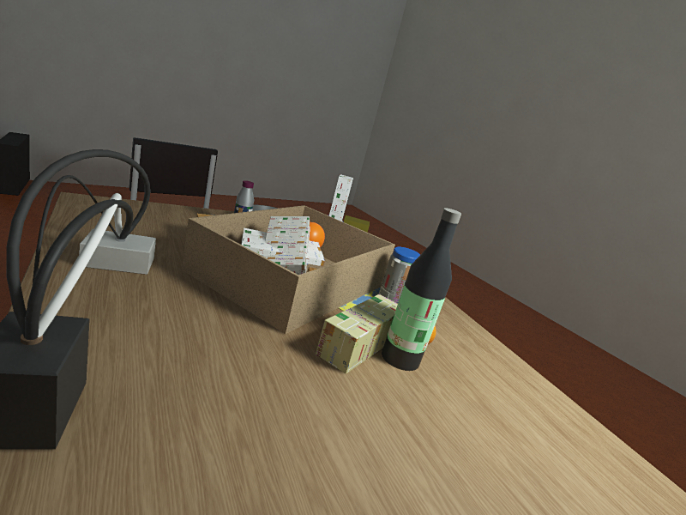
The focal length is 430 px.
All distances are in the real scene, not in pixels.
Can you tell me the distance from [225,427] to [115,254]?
0.468 metres

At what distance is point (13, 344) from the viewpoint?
0.454 metres

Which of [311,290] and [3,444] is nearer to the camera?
[3,444]

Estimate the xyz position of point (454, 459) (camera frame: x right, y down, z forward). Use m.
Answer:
(0.158, 0.288, 0.607)

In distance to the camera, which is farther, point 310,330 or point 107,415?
point 310,330

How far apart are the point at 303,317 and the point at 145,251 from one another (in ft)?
1.128

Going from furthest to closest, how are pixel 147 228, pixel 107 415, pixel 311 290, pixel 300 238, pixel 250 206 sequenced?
pixel 250 206, pixel 147 228, pixel 300 238, pixel 311 290, pixel 107 415

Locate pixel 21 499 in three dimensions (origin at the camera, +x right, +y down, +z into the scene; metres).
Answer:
(-0.311, 0.234, 0.411)

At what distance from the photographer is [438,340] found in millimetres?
930

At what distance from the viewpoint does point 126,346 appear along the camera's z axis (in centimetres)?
65.4

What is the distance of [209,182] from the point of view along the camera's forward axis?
235.3 cm

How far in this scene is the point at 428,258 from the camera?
2.395 feet

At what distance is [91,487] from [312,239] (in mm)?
684

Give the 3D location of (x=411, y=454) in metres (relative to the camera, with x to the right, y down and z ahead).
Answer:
(0.095, 0.275, 0.596)

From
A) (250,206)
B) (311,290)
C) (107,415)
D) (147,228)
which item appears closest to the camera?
(107,415)

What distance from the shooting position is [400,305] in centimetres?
76.8

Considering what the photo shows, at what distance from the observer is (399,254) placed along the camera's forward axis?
0.980 metres

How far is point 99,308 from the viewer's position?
72.5 centimetres

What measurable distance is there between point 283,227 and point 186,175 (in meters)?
1.525

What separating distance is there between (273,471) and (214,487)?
7.1 cm

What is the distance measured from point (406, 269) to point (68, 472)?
0.716m

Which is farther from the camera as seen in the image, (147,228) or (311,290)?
(147,228)

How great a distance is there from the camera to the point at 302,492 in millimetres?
497
